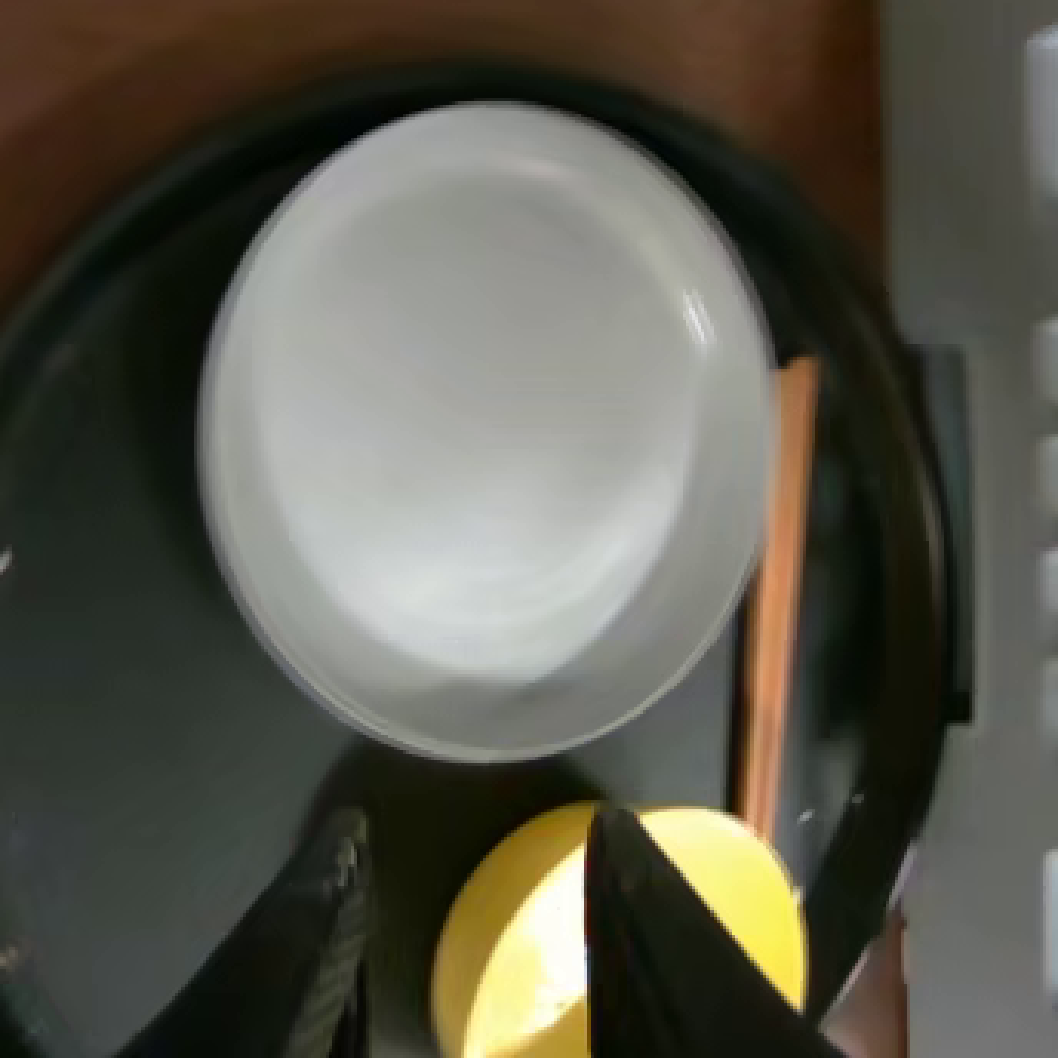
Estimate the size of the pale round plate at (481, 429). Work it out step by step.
Physical size ≈ 18.9 cm
Edges: (487, 103), (487, 761)
Size in the image = 761 - 103 = 658 px
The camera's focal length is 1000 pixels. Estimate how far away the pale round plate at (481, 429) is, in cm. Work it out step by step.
Distance from the camera = focal length * physical size / size in the image = 1000 * 18.9 / 658 = 28.7 cm
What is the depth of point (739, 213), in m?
0.341
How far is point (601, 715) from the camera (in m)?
0.313
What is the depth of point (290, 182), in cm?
27.5
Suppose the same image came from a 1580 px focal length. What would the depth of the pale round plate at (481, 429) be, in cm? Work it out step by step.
Distance from the camera = focal length * physical size / size in the image = 1580 * 18.9 / 658 = 45.4 cm
